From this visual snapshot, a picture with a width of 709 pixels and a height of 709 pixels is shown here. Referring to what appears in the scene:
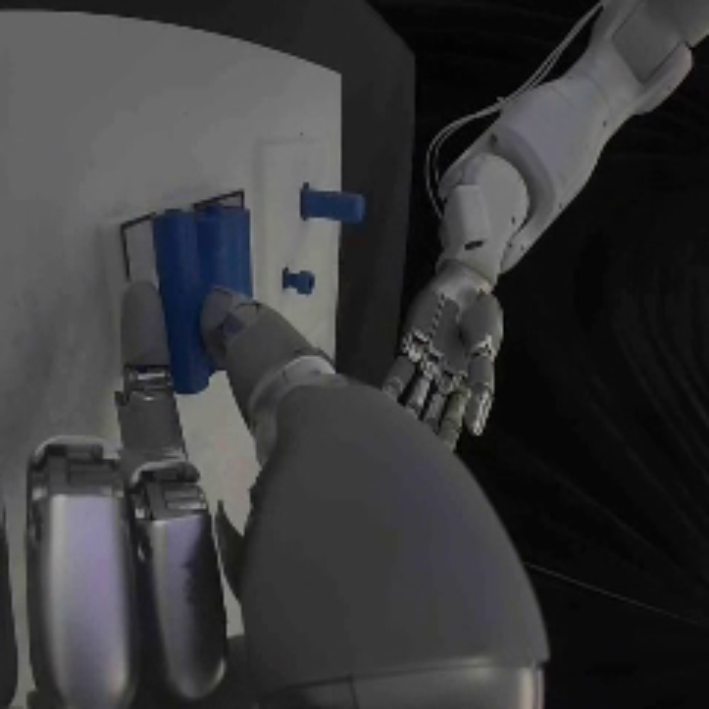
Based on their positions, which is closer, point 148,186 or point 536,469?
point 148,186

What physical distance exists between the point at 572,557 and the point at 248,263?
3.365 feet

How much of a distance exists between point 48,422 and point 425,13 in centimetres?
147.6

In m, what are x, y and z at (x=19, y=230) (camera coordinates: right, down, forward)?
(-0.102, -0.035, 0.092)

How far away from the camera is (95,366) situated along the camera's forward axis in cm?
12.9

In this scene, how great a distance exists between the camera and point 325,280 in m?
0.36

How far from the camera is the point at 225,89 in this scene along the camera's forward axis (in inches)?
7.45

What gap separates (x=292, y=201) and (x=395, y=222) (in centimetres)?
40.5

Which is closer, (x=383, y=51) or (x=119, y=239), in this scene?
(x=119, y=239)

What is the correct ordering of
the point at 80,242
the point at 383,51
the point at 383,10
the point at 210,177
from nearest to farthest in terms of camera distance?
the point at 80,242
the point at 210,177
the point at 383,51
the point at 383,10

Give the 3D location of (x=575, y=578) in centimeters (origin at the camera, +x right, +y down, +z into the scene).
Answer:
(57.4, 40.9, 87.4)

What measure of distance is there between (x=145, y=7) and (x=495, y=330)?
0.34 meters

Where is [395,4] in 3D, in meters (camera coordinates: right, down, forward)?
(0.202, -0.950, 1.210)

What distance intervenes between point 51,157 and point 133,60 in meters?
0.05

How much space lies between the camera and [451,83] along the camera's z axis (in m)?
1.15

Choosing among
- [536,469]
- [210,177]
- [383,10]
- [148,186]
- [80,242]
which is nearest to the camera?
[80,242]

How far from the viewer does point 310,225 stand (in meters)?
0.30

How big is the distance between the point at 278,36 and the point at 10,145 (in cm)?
20.0

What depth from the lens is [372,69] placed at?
1.460ft

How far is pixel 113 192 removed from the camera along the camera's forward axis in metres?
0.13

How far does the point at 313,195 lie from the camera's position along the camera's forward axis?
275 mm

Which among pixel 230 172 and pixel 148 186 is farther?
pixel 230 172

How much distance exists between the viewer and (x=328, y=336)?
1.294ft
